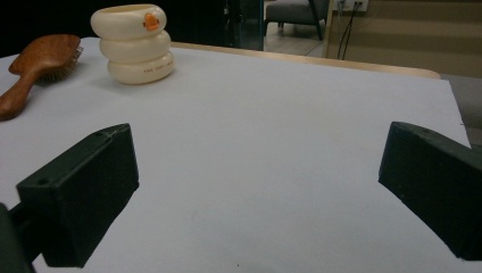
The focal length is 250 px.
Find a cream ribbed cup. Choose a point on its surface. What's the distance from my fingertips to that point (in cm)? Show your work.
Where the fingertips would meet: at (260, 150), depth ≈ 11.2 cm
Cream ribbed cup: at (135, 42), depth ≈ 34.1 cm
Forward = object depth - fingertip depth = 34.1 - 11.2 = 22.9 cm
Right of the fingertips ≈ -15.4 cm
Down from the fingertips ≈ -13.7 cm
Straight-line distance = √(forward² + right² + down²) = √(22.9² + (-15.4)² + (-13.7)²) = 30.8 cm
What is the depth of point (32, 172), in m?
0.219
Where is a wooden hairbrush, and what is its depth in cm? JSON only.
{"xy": [35, 64], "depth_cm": 37.1}
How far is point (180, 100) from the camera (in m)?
0.325
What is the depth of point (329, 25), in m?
1.398
